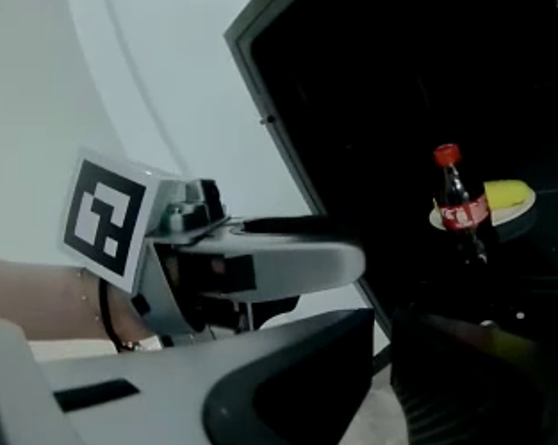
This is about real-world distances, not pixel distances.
Straight-line distance, point (289, 228) to point (239, 234): 3.3 centimetres.
Point (163, 292) has a depth from the camera of 15.4 centimetres.
Point (489, 218) lies at a distance from point (309, 287) of about 24.7 centimetres.
The distance of point (198, 116) from point (154, 180) is about 57.0 centimetres.
Behind point (154, 180), at a greater camera distance, sits point (198, 116), by 50.5 centimetres.
